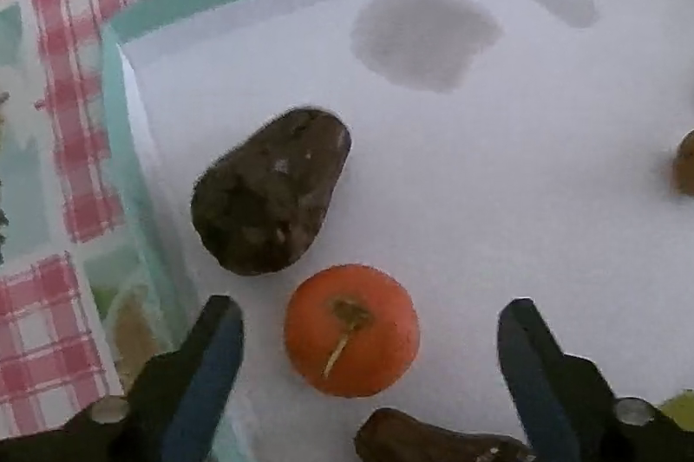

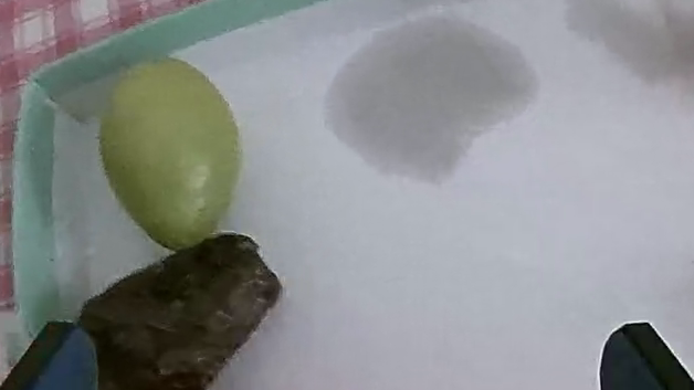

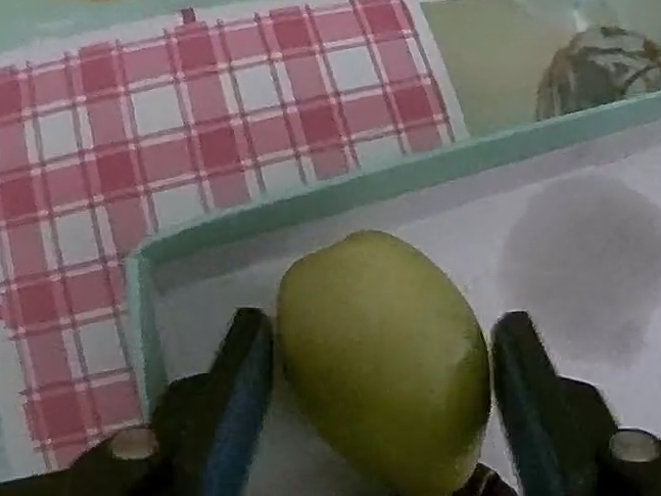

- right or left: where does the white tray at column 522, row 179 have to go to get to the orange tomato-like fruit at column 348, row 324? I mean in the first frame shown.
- Left.
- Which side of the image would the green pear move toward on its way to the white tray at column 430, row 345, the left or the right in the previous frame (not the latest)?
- Right.
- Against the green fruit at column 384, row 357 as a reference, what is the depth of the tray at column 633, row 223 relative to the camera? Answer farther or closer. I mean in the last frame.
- Farther.
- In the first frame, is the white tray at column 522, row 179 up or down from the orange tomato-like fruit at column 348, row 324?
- Up.
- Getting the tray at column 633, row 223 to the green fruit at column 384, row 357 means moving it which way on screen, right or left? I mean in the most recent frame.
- Left.
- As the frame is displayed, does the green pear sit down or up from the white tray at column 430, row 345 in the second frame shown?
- Up.
